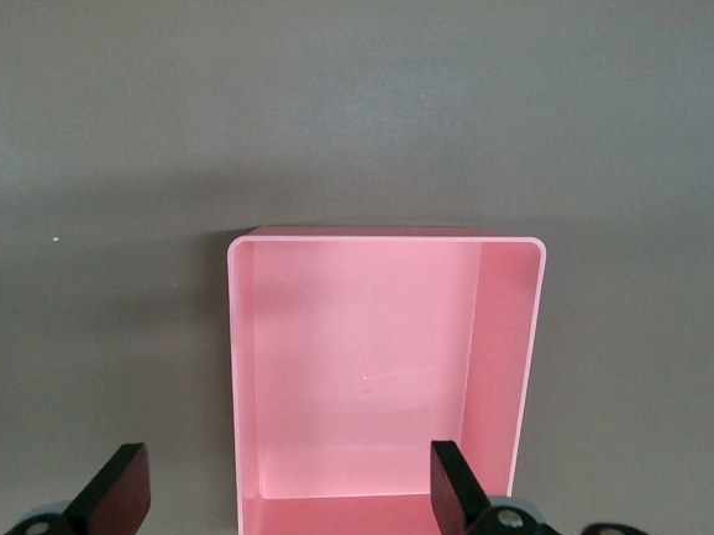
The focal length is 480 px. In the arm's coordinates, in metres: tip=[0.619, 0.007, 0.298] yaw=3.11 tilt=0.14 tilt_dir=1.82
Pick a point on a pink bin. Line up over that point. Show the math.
Pink bin: pixel (383, 339)
Spot straight below the gripper: (294, 262)
Gap right in the image ~ 0.087 m
Gap up in the image ~ -0.081 m
Image right, in the arm's axes = (cos(yaw), sin(yaw)) = (cos(3.11), sin(3.11)) = (-1.000, 0.032)
Image up, in the arm's axes = (-sin(yaw), cos(yaw)) = (-0.032, -1.000)
Move = gap right * image right + gap up * image up = 0.087 * (-1.000, 0.032) + (-0.081) * (-0.032, -1.000) = (-0.084, 0.084) m
Target = tip + move = (0.619, 0.007) + (-0.084, 0.084) = (0.535, 0.091) m
Length of the move = sqrt((-0.084)**2 + 0.084**2) = 0.119 m
Lined up before moving (within 0.02 m)? 0.119 >= 0.02, so no
